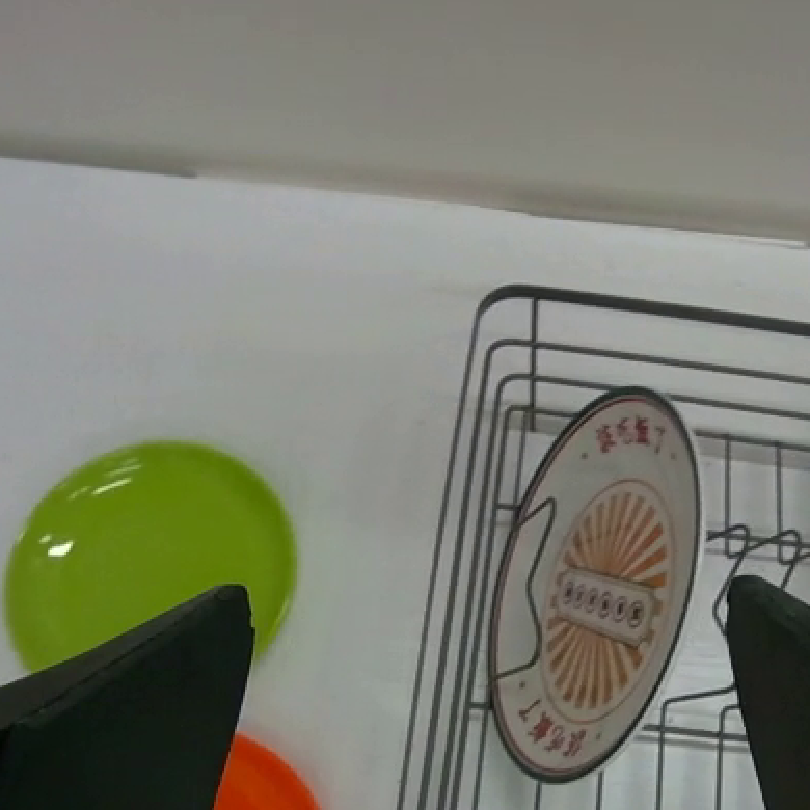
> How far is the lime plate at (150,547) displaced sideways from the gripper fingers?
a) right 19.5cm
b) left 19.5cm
b
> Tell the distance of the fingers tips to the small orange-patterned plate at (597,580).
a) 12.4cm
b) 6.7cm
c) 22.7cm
c
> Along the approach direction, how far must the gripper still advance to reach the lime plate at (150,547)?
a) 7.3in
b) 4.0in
a
